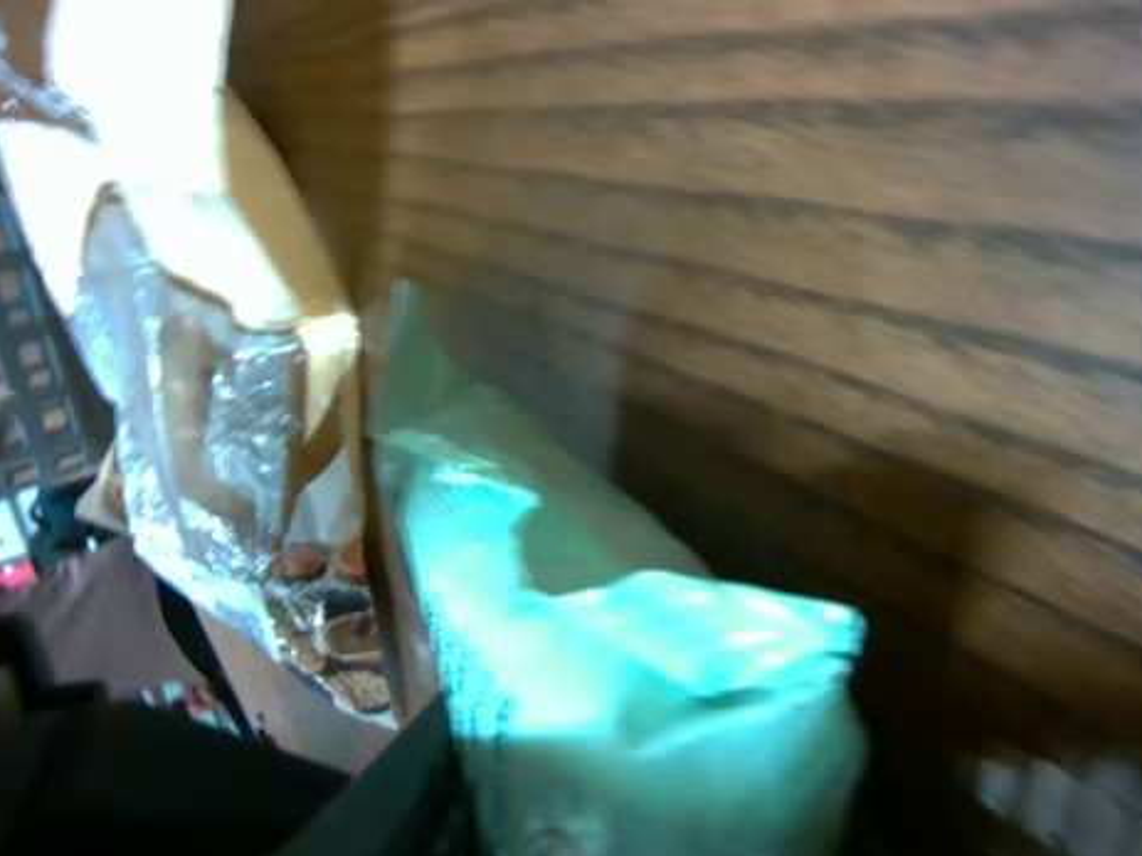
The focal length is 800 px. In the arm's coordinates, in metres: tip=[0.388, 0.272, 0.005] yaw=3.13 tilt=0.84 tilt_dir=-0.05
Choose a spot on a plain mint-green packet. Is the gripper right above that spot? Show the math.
Plain mint-green packet: pixel (657, 731)
Going straight down, the gripper lands at: (657, 733)
Error right in the picture ~ 0.015 m
Error up in the picture ~ 0.019 m
Picture right, in the arm's axes = (cos(yaw), sin(yaw)) = (cos(3.13), sin(3.13)) = (-1.000, 0.012)
Picture up, in the arm's axes = (-sin(yaw), cos(yaw)) = (-0.012, -1.000)
Move = error right * picture right + error up * picture up = 0.015 * (-1.000, 0.012) + 0.019 * (-0.012, -1.000) = (-0.015, -0.019) m
Goal = tip + move = (0.388, 0.272) + (-0.015, -0.019) = (0.373, 0.253) m
Length of the move = sqrt((-0.015)**2 + (-0.019)**2) = 0.024 m
Lined up (within 0.02 m)? 0.024 >= 0.02, so no
